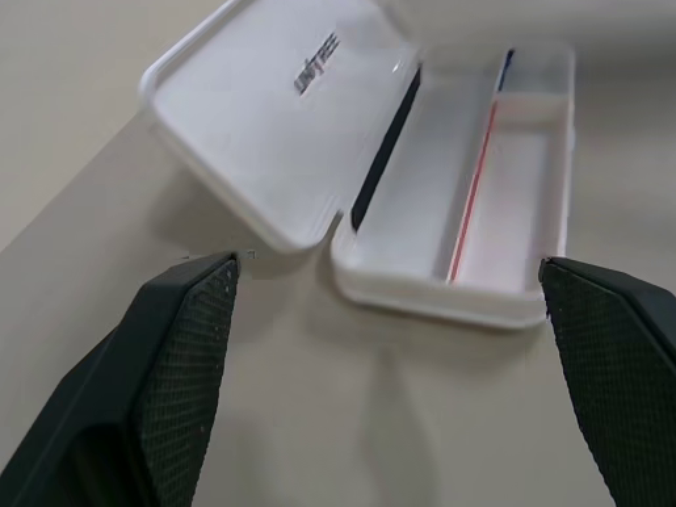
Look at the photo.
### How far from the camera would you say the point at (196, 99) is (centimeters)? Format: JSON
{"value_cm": 17.4}

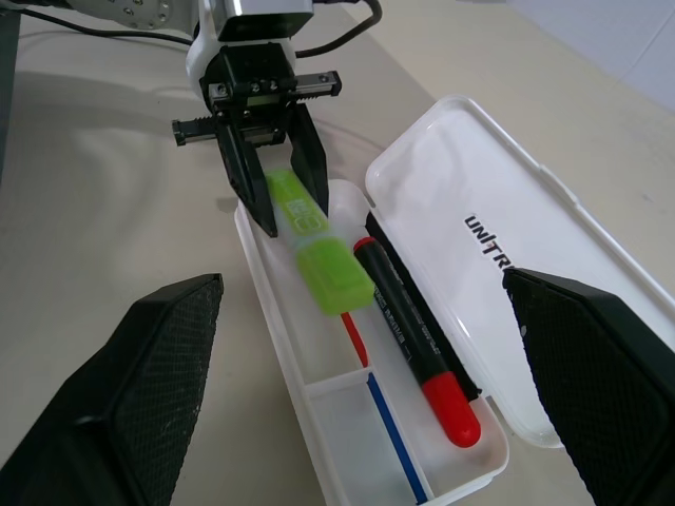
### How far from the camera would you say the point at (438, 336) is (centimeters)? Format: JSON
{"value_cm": 23.4}

